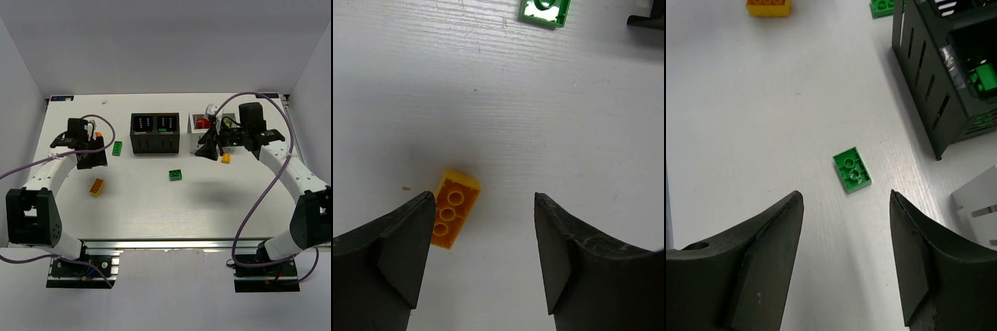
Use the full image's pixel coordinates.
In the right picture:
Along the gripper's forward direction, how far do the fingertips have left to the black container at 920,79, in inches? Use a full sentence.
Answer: The gripper's remaining advance to be level with the black container at 920,79 is 7.8 inches.
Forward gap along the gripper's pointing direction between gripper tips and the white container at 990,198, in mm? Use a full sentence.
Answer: Measured along the approach axis, the fingertips are short of the white container at 990,198 by 50 millimeters.
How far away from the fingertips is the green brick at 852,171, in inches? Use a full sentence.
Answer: Measured from the fingertips, the green brick at 852,171 is 7.3 inches away.
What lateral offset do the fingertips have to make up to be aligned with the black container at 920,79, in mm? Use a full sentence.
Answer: Measured sideways from the fingers, the position of the black container at 920,79 is 78 millimeters right.
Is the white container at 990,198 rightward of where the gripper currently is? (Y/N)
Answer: Y
